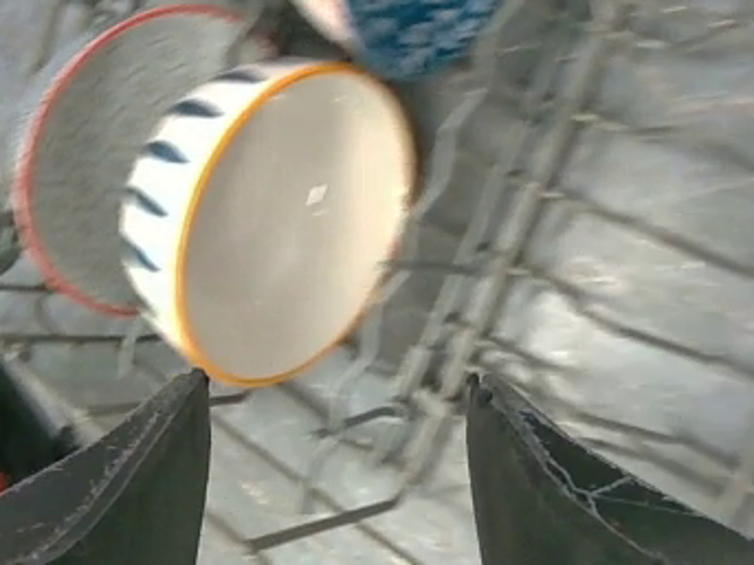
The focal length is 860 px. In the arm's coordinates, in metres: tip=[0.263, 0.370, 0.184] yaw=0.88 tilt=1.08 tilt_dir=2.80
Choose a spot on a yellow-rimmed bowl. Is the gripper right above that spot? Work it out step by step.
Yellow-rimmed bowl: at (267, 203)
Where the gripper would land: (606, 391)
Offset right in the image ≈ -0.090 m
Offset up in the image ≈ 0.063 m
Image right, in the arm's axes = (cos(yaw), sin(yaw)) = (cos(0.88), sin(0.88)) = (0.637, 0.771)
Image up, in the arm's axes = (-sin(yaw), cos(yaw)) = (-0.771, 0.637)
Move = offset right × image right + offset up × image up = -0.090 × (0.637, 0.771) + 0.063 × (-0.771, 0.637) = (-0.106, -0.029) m
New position = tip + move = (0.263, 0.370) + (-0.106, -0.029) = (0.157, 0.341) m
Length of the move = √((-0.106)² + (-0.029)²) = 0.110 m
Lined up (within 0.02 m)? 0.110 ≥ 0.02, so no
